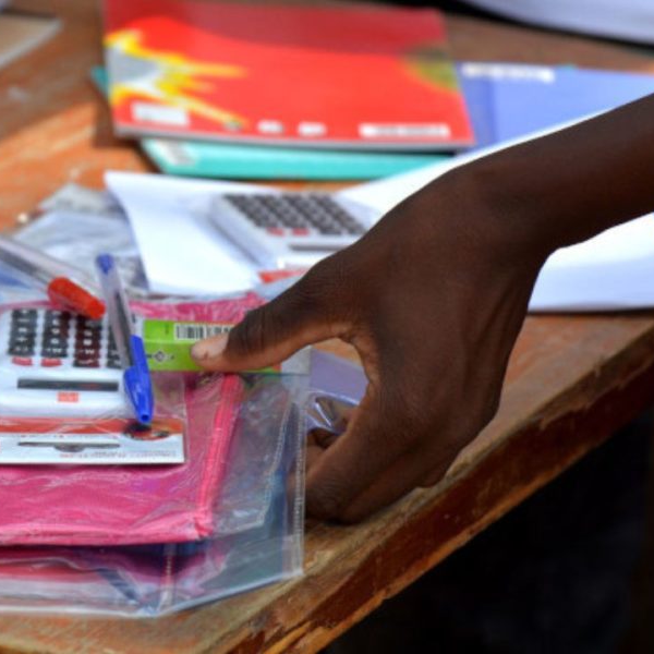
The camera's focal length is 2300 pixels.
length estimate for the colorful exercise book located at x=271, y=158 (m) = 0.3
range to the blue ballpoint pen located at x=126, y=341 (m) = 1.6
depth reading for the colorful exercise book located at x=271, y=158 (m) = 2.1
